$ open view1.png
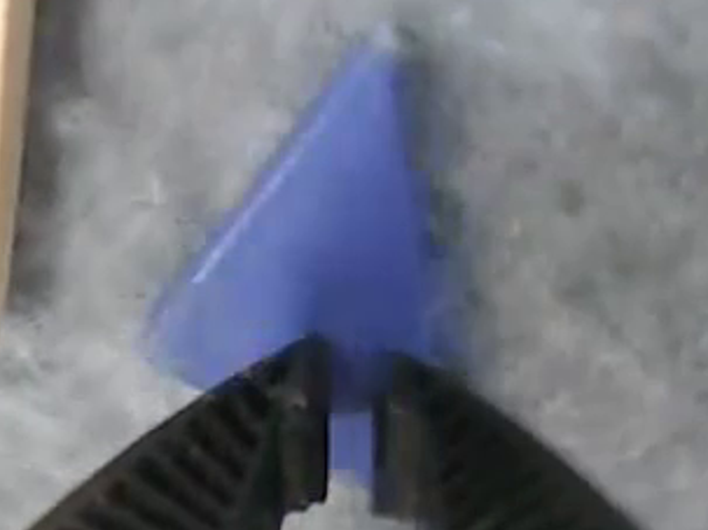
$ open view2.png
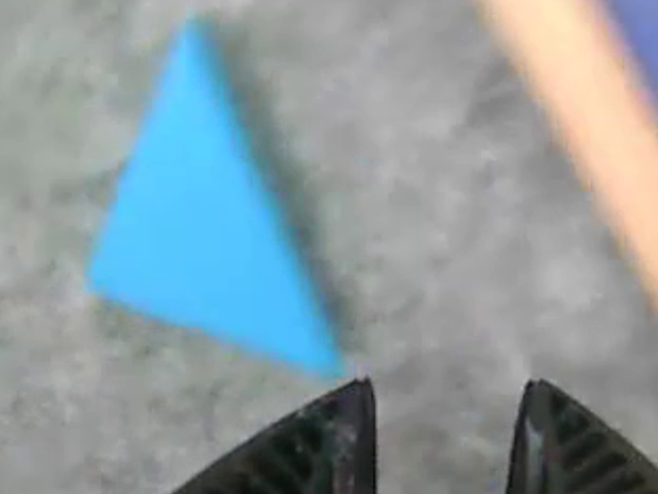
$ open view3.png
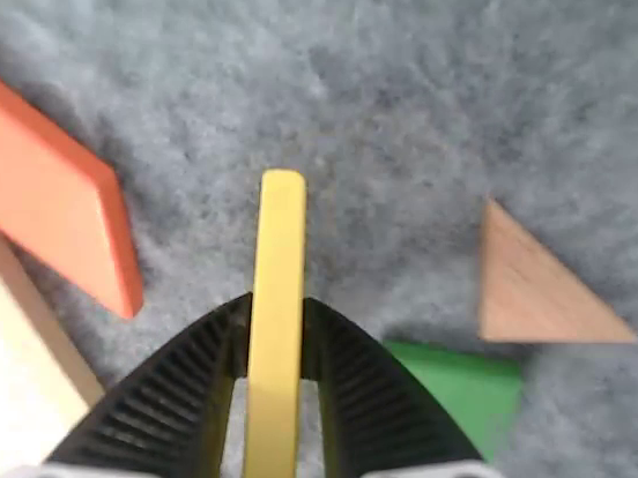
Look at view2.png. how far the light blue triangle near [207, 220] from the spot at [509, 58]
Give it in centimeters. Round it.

4 cm.

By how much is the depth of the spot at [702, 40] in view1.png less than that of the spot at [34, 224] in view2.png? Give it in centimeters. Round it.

2 cm.

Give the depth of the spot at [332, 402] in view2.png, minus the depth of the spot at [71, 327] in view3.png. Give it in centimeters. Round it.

-2 cm.

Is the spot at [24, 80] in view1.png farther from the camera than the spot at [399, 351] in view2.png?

No.

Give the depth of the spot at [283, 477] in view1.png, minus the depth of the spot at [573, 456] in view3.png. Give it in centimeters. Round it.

-4 cm.

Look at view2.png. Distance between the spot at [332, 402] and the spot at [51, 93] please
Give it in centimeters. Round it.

5 cm.

